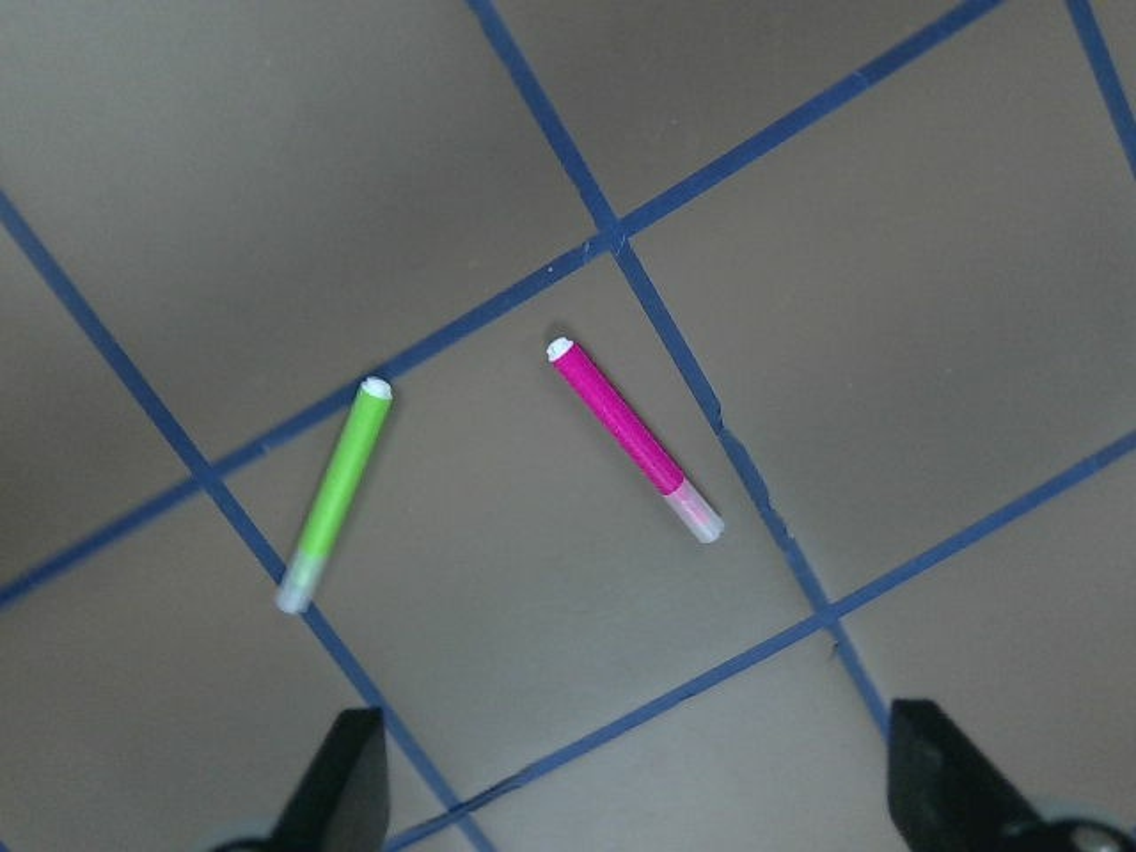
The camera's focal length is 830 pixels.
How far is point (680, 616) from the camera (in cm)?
44.9
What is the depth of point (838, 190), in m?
0.395
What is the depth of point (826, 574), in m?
0.446
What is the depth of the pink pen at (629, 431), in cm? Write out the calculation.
True span ≈ 13.2 cm
Edges: (555, 342), (717, 537)
Span in the image = √((717 − 555)² + (537 − 342)²) = 254 px
Depth = focal length × true span ÷ span in the image = 830 × 13.2 ÷ 254 = 43.1 cm
